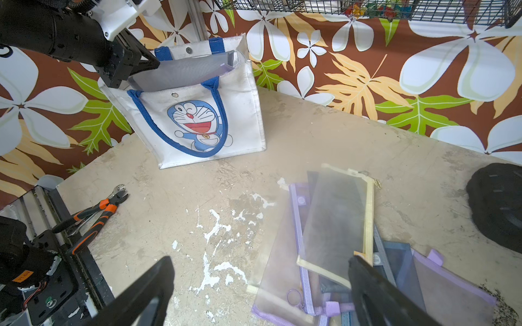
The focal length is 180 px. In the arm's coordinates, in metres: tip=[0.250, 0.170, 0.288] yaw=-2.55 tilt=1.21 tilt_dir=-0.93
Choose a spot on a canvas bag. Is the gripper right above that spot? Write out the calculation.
Canvas bag: at (225, 97)
Where the gripper would land: (280, 318)
Offset right in the picture ≈ -0.089 m
Offset up in the picture ≈ 0.336 m
Picture right, in the arm's axes = (cos(yaw), sin(yaw)) = (cos(-2.55), sin(-2.55)) = (-0.830, -0.558)
Picture up, in the arm's axes = (-sin(yaw), cos(yaw)) = (0.558, -0.830)
Move = offset right · picture right + offset up · picture up = -0.089 · (-0.830, -0.558) + 0.336 · (0.558, -0.830) = (0.261, -0.229) m
Goal = tip + move = (0.250, 0.170) + (0.261, -0.229) = (0.511, -0.059) m
Distance to move = √(0.261² + (-0.229)²) = 0.347 m
Lined up (within 0.02 m)? 0.347 ≥ 0.02, so no
